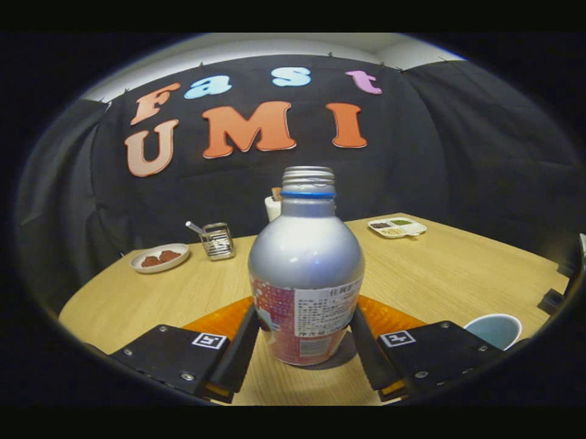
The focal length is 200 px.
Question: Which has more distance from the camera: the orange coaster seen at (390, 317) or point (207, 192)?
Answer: Point (207, 192)

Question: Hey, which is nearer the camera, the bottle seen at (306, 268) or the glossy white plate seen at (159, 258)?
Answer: The bottle

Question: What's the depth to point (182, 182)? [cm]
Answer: Approx. 65.6 centimetres

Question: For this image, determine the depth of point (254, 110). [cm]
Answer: Approx. 61.4 centimetres

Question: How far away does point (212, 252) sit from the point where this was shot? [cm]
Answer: Approx. 45.1 centimetres

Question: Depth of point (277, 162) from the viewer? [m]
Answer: Approx. 0.673 metres

